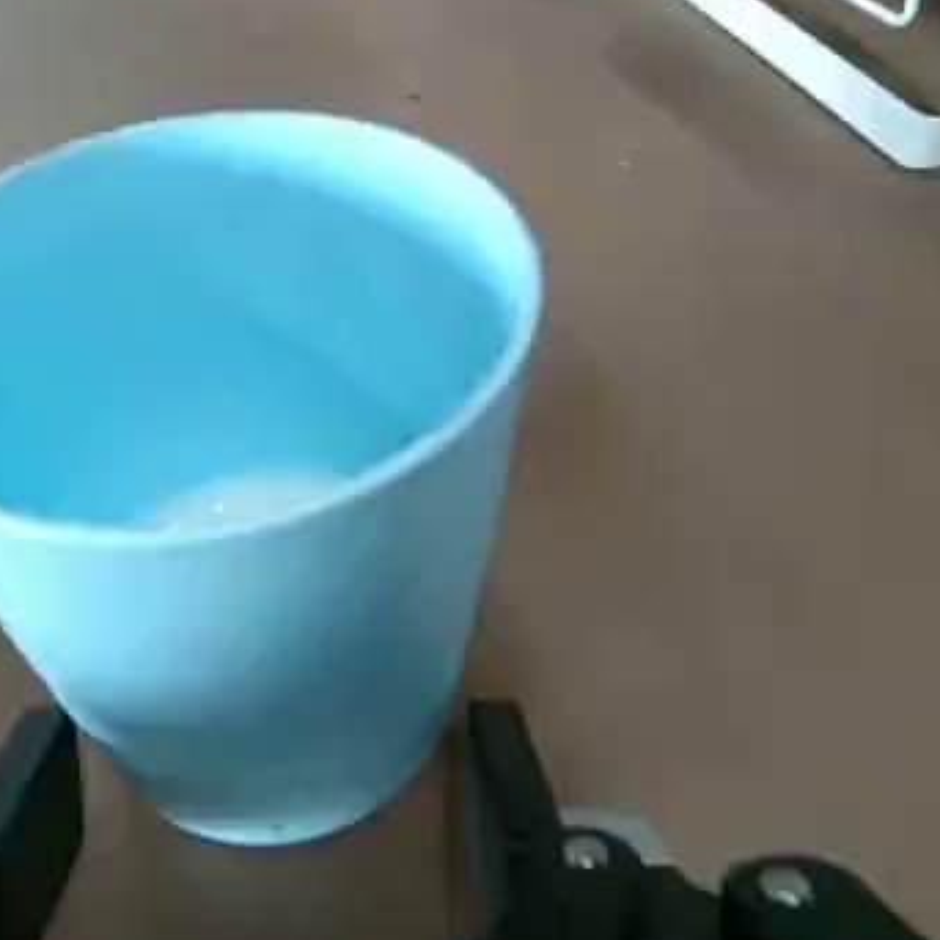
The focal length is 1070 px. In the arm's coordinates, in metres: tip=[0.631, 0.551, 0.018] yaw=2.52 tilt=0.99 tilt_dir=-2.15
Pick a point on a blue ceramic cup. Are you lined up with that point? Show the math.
Blue ceramic cup: pixel (251, 636)
Where the gripper would land if lowered straight down: (285, 777)
Gap right in the image ≈ 0.005 m (as if seen from straight overhead; perspective puts the point's pixel left of the landing spot)
Gap up in the image ≈ -0.022 m (as if seen from straight overhead; perspective puts the point's pixel above the landing spot)
Image right, in the arm's axes = (cos(yaw), sin(yaw)) = (cos(2.52), sin(2.52)) = (-0.813, 0.582)
Image up, in the arm's axes = (-sin(yaw), cos(yaw)) = (-0.582, -0.813)
Move = gap right × image right + gap up × image up = 0.005 × (-0.813, 0.582) + (-0.022) × (-0.582, -0.813) = (0.009, 0.021) m
New position = tip + move = (0.631, 0.551) + (0.009, 0.021) = (0.640, 0.572) m
Distance to move = √(0.009² + 0.021²) = 0.023 m
Lined up (within 0.02 m)? 0.023 ≥ 0.02, so no
